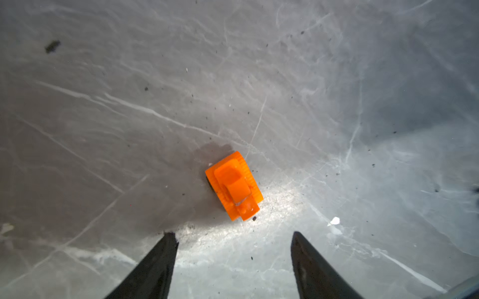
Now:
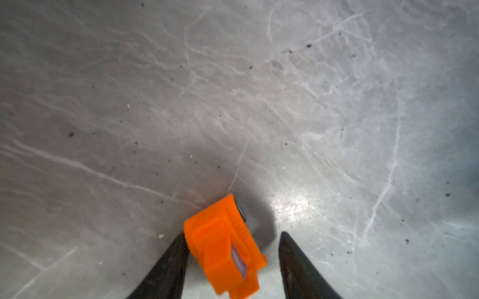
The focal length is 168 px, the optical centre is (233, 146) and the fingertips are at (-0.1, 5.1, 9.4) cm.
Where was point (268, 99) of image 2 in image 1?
[278, 66]
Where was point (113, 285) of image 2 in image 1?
[175, 203]
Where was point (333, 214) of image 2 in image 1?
[325, 146]
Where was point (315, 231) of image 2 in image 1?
[314, 158]
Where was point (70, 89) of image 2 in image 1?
[146, 57]
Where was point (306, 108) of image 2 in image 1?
[303, 73]
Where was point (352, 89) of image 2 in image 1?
[331, 61]
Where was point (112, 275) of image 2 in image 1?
[174, 195]
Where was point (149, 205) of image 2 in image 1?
[201, 141]
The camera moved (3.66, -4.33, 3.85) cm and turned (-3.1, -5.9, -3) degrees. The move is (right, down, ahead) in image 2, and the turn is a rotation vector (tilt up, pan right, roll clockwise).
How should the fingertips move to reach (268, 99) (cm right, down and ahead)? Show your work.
Match in image 1: (278, 66)
Lens distortion: small, but non-square pixels can throw off triangulation
Depth ≈ 9.6 cm
Right of the camera ≈ 2.0 cm
Down from the camera ≈ -2.5 cm
From the fingertips = (right, down, depth) - fingertips = (2.0, -2.5, 9.6) - (-0.1, 5.1, 9.4) = (2.1, -7.6, 0.2) cm
Between the fingers? no
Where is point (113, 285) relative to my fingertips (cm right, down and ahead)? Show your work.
Match in image 1: (175, 203)
Lens distortion: small
Without the rotation = (175, 203) rotated by (3.1, 5.9, 3) degrees = (192, 189)
Disparity in y = 189 - 285 = -96 px
Pixels from centre = 189 - 146 = 43 px
Depth = (focal length × move down - pixels from centre × move ahead) / disparity = (168 × (-4.33) - 43 × 3.85) / (-96) = (-727.44 - 165.55) / (-96) = -892.99 / (-96) = 9.3 cm
Right of the camera ≈ -6.7 cm
Down from the camera ≈ 7.3 cm
From the fingertips = (right, down, depth) - fingertips = (-6.7, 7.3, 9.3) - (-0.1, 5.1, 9.4) = (-6.6, 2.2, -0.1) cm
Between the fingers? no
